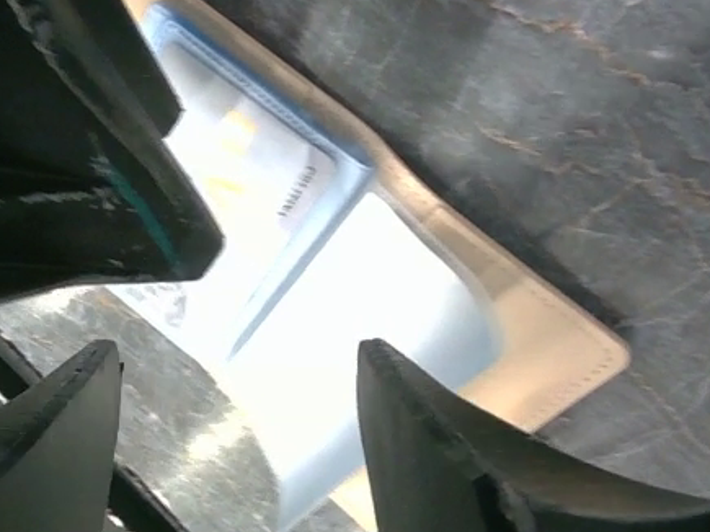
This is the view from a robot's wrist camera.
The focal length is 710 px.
In the depth comparison of the spot at <452, 485> and the spot at <487, 175>, the closer one is the spot at <452, 485>.
The range from the camera to the spot at <536, 5> is 0.154 meters.
The distance of the spot at <674, 400> from the spot at <531, 131> is about 0.075 meters.
The distance between the lens and the spot at <531, 131> is 0.166 meters.
The distance from the spot at <487, 175> to the spot at <536, 5> is 0.039 meters.
The vector from the spot at <660, 498> to the spot at <237, 374> has a length of 0.167 meters.
The depth gap between the spot at <660, 498> and the farther spot at <674, 400> is 0.113 meters.
The spot at <237, 374> lies at roughly 0.223 meters from the camera.
